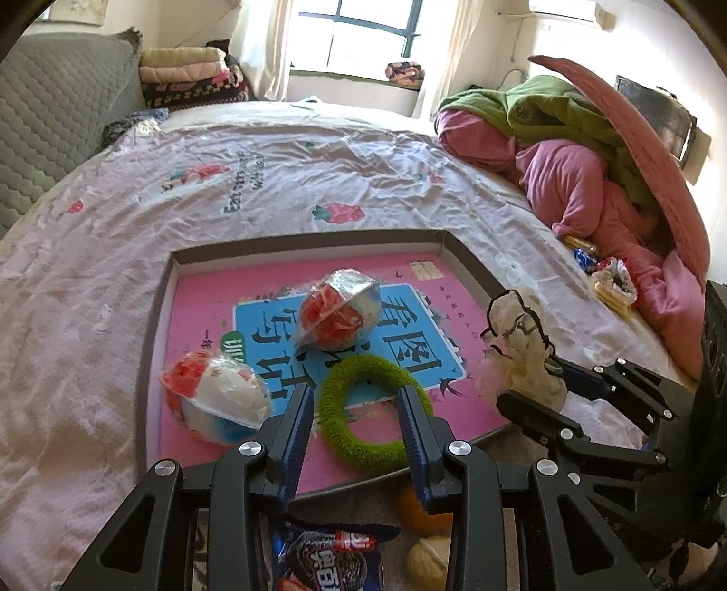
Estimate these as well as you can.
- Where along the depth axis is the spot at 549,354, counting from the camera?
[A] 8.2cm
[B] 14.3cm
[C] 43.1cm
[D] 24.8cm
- B
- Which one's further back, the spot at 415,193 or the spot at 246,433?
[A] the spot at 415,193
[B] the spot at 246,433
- A
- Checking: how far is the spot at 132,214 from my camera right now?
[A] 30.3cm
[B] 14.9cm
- A
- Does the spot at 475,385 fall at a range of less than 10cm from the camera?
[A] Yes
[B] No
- B
